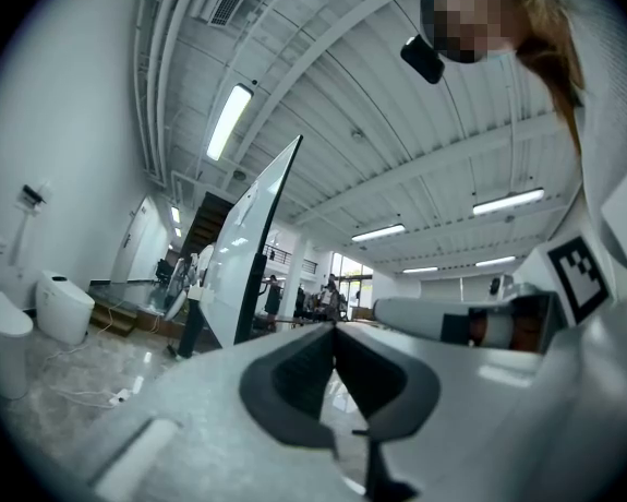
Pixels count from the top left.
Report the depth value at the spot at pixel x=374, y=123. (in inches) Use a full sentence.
The spot at pixel x=374, y=123 lies at roughly 52.1 inches from the camera.
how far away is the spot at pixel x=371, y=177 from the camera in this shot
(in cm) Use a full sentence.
Along the camera's viewing axis, the spot at pixel x=371, y=177 is 205.8 centimeters out.
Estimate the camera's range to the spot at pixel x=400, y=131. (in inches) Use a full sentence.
From where the picture was taken, the spot at pixel x=400, y=131 is about 52.1 inches away.
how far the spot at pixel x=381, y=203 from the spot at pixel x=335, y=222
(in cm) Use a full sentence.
A straight line from the spot at pixel x=381, y=203 to the spot at pixel x=335, y=222 would be 107.7 centimeters long.
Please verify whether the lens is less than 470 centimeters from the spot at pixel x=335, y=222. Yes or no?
Yes.
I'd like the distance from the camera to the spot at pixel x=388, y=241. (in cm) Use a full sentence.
From where the picture was taken, the spot at pixel x=388, y=241 is about 366.2 centimeters away.
